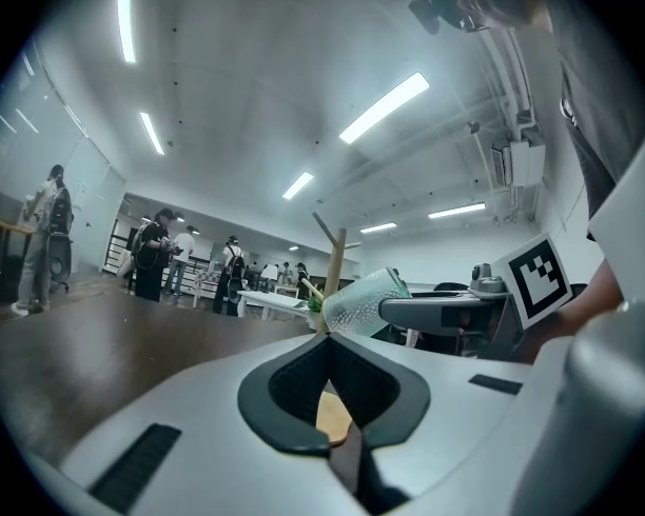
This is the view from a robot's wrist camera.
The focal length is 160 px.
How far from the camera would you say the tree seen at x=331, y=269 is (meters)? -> 0.26 m
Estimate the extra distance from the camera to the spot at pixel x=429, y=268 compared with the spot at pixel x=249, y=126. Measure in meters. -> 1.66 m
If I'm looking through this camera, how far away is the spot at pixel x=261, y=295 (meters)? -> 1.72 m
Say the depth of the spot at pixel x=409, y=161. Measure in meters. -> 2.56 m
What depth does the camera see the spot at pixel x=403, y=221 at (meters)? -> 4.55 m
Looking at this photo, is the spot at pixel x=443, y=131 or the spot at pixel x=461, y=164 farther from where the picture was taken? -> The spot at pixel x=461, y=164
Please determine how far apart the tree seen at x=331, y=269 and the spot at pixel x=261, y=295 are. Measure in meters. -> 1.67 m
